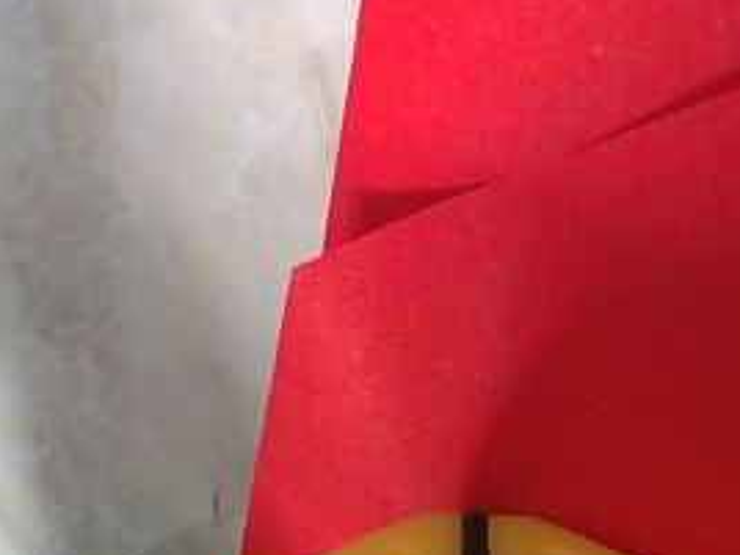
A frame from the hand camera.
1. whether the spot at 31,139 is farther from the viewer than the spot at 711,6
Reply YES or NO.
YES.
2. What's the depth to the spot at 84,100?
Depth: 6 in.
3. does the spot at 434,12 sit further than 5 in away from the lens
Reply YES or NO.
NO.
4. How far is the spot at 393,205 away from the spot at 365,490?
It comes to 1 in.
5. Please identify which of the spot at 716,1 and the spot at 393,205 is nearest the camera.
The spot at 716,1 sits closer.
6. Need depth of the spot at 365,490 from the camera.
4 in or so.
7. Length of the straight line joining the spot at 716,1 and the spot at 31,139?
~5 in
